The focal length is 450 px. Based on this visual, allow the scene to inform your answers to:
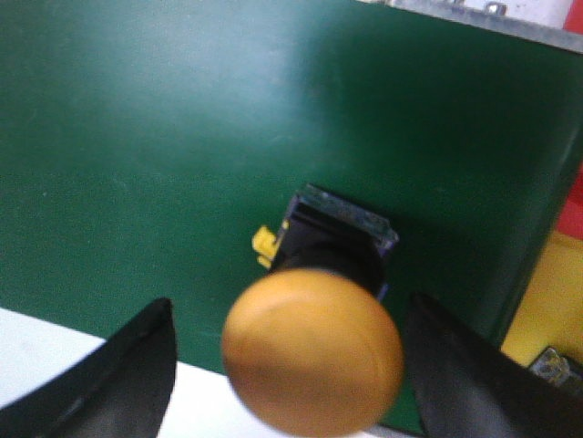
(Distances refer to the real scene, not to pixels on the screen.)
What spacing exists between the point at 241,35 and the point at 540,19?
13.5 cm

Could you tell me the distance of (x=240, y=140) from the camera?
158 millimetres

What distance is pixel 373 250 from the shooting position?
0.468ft

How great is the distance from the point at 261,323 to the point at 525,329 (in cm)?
18.8

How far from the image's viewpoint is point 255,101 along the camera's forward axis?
153 millimetres

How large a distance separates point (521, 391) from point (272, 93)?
0.370ft

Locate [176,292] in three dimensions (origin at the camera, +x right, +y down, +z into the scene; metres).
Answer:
(-0.044, 0.033, 0.178)

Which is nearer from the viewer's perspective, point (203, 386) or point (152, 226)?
point (152, 226)

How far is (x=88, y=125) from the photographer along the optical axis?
163mm

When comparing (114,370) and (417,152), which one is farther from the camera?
(417,152)

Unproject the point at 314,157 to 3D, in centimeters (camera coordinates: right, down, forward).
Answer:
(0.9, -1.8, 15.6)

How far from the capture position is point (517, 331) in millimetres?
234

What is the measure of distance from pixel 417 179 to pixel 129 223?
10.7cm

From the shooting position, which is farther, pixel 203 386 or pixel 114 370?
pixel 203 386

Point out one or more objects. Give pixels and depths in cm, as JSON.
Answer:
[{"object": "green belt", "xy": [136, 136], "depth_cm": 16.2}, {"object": "yellow button", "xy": [314, 351], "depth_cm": 9.9}]

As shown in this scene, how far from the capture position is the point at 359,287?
0.104 m

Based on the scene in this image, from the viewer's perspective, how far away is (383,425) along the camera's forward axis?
0.593ft

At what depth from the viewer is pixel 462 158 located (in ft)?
0.491
